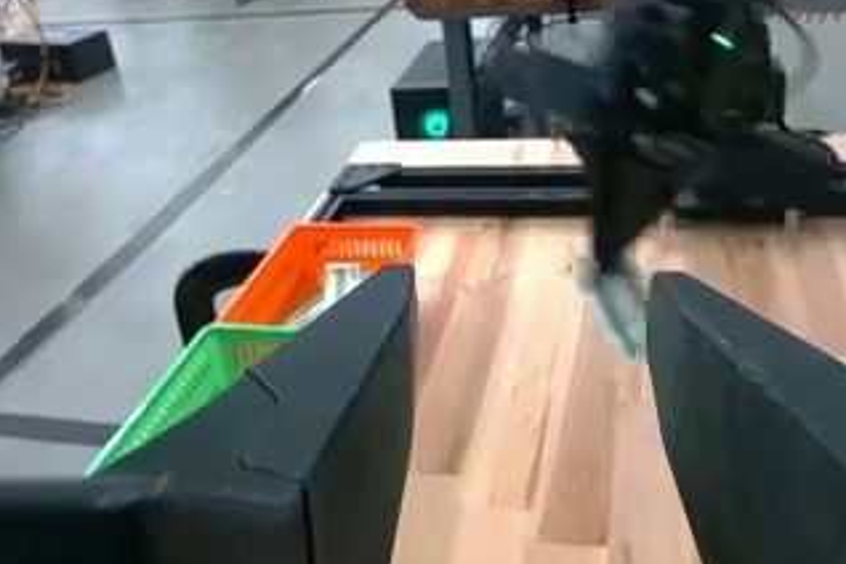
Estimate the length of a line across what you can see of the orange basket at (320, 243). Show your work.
Physical span ≈ 14.8 cm
Edge pixels: (227, 306), (393, 223)
Span in the image = √((393 - 227)² + (306 - 223)²) = 186 px
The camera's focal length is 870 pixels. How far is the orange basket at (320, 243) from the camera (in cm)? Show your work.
Depth = focal length × physical span / span in the image = 870 × 14.8 / 186 = 69.2 cm
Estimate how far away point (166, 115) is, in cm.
376.9
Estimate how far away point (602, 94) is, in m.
0.374
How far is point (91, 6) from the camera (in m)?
5.475
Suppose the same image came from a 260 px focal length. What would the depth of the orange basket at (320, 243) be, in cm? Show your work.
Depth = focal length × physical span / span in the image = 260 × 14.8 / 186 = 20.7 cm
